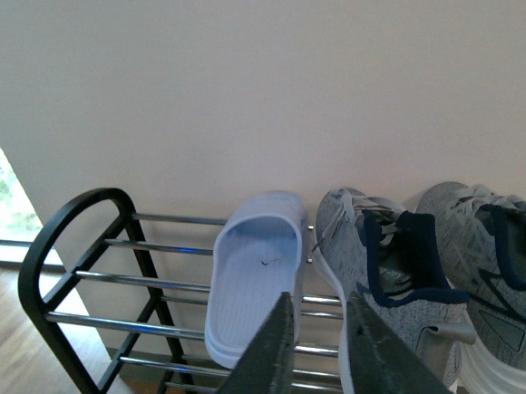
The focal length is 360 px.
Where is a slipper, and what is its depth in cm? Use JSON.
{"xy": [260, 244], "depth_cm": 41.4}
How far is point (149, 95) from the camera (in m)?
0.437
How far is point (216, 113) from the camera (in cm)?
43.9
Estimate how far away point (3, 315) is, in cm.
108.6
